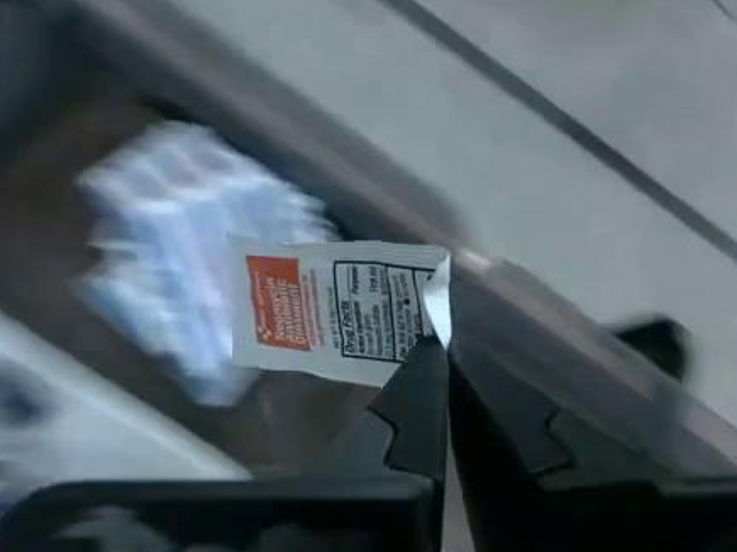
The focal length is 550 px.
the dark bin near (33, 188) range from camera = 27.3 cm
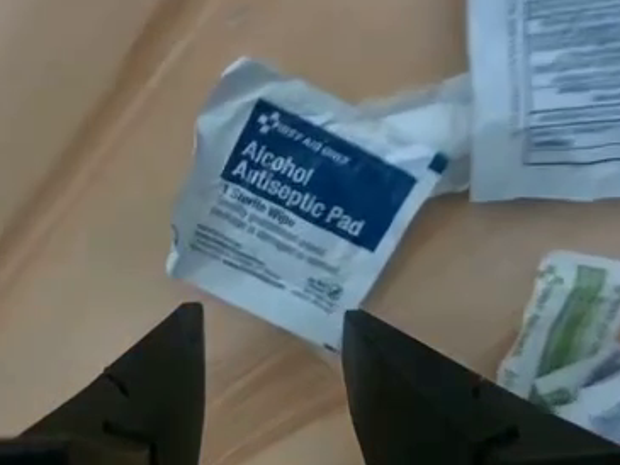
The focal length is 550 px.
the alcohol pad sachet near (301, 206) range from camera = 11.8 cm
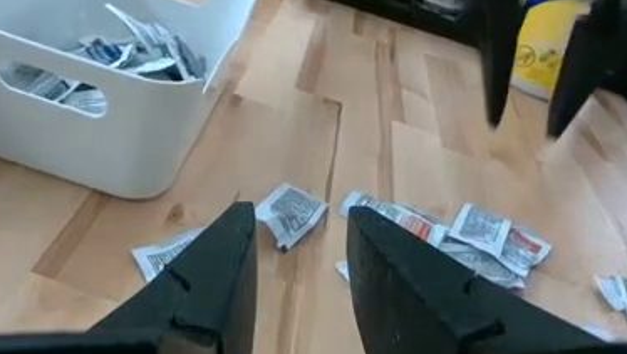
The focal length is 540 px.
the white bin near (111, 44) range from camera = 34.0 cm
